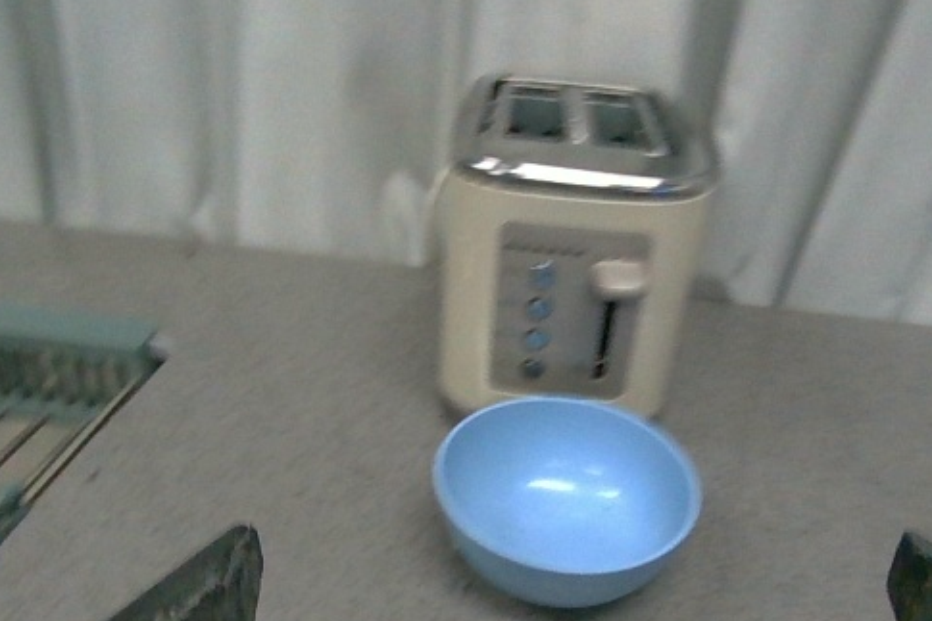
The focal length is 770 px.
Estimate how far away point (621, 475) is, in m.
0.453
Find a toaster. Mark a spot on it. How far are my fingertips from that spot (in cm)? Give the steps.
Where the fingertips would meet: at (572, 535), depth ≈ 10.2 cm
Toaster: at (575, 187), depth ≈ 41.1 cm
Ahead = object depth − fingertip depth = 41.1 − 10.2 = 30.9 cm
Right of the fingertips ≈ 3.3 cm
Down from the fingertips ≈ -13.0 cm
Distance = √(ahead² + right² + down²) = √(30.9² + 3.3² + (-13.0)²) = 33.7 cm
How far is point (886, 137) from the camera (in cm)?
60.1
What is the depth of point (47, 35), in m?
0.665
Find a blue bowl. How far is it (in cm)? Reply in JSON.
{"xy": [569, 498], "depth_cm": 45.7}
